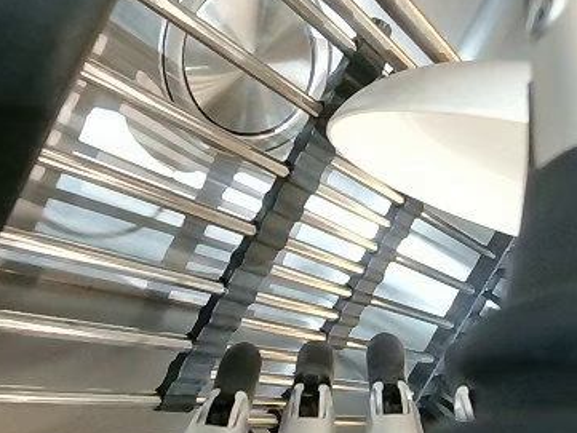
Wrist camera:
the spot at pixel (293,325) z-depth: 265 mm.
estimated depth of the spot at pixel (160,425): 235 mm.
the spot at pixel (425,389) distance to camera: 346 mm.
